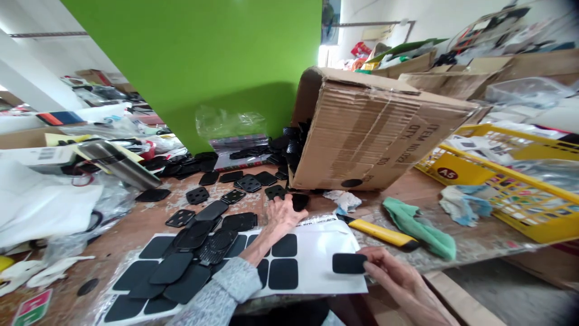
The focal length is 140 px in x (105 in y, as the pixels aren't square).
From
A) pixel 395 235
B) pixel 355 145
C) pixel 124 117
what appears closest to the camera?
pixel 355 145

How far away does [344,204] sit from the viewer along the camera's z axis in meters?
0.374

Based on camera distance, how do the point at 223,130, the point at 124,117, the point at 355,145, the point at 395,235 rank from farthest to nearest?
1. the point at 124,117
2. the point at 223,130
3. the point at 395,235
4. the point at 355,145

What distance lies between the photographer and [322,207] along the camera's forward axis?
1.320 feet

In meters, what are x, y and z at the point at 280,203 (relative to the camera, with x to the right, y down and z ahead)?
(-0.029, 0.132, 0.337)

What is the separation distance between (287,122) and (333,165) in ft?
1.368

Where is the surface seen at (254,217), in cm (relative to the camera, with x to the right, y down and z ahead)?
(-10.4, 19.9, 38.4)

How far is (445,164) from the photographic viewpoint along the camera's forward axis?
1.513 ft

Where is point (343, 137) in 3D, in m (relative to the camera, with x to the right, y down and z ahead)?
(0.093, -0.059, 0.262)

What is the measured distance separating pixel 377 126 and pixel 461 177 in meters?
0.439

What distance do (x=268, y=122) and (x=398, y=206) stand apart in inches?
23.07

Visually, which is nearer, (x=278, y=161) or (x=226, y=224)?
(x=226, y=224)

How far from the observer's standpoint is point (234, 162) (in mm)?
586

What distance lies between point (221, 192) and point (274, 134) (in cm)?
38.6

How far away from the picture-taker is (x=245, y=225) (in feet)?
1.186

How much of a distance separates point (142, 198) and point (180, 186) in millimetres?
111

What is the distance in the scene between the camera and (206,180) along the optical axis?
1.761ft

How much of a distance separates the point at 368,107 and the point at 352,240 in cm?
36.1

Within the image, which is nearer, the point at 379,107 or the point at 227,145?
the point at 379,107

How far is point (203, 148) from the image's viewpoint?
62.7 cm

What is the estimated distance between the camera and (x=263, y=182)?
510mm

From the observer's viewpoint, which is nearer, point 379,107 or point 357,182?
point 379,107

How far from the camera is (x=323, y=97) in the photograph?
8.52 inches
